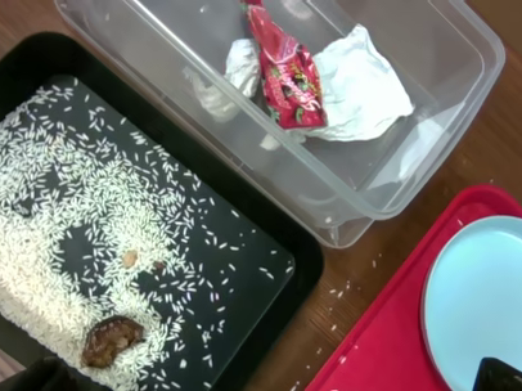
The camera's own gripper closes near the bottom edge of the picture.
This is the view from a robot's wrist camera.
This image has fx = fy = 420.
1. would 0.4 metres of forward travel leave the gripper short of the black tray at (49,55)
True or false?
False
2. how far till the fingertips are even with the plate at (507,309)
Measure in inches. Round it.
10 inches
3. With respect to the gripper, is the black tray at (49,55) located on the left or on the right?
Left
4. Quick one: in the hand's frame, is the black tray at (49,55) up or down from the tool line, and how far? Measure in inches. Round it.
Up by 2 inches
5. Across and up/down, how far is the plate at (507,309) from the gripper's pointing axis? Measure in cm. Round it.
Right by 22 centimetres and down by 17 centimetres
